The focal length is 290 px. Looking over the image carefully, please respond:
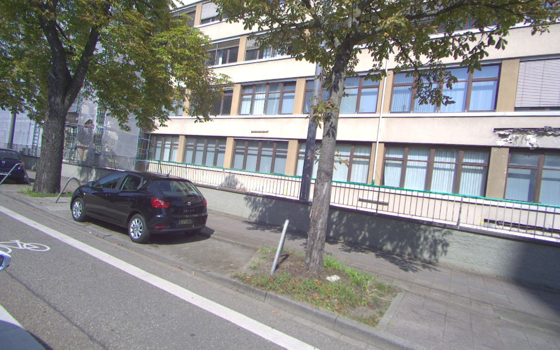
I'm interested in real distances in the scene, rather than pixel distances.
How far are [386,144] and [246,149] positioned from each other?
1047cm

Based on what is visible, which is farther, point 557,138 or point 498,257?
point 557,138

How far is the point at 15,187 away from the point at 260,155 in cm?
1385

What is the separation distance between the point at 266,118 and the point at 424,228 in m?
15.8

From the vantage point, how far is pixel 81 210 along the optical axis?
712 cm

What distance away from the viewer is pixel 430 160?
15.8 meters

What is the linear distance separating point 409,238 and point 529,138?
1063 cm

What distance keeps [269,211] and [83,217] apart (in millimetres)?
5271

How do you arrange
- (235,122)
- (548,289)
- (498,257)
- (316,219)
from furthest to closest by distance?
(235,122) → (498,257) → (548,289) → (316,219)

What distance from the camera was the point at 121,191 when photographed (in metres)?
6.57

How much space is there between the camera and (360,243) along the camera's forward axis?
27.1ft

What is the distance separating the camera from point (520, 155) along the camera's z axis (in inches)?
551

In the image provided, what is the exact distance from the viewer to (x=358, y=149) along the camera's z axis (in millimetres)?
18190

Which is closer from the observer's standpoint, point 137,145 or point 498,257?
point 498,257

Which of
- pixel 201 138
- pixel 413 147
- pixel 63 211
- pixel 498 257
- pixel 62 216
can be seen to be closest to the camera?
pixel 498 257

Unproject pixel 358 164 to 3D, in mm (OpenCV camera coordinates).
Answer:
(4893, -1085, 18167)

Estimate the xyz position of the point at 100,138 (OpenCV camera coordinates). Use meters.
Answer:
(-17.27, -4.11, 27.55)

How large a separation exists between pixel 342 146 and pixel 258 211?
10369 millimetres

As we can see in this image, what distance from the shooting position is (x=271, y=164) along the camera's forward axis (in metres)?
21.3

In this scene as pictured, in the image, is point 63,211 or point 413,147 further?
point 413,147

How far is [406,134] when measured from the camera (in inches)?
640

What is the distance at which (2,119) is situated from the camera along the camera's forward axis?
4687 cm

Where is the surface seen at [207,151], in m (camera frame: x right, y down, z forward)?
(-6.48, -2.64, 25.16)
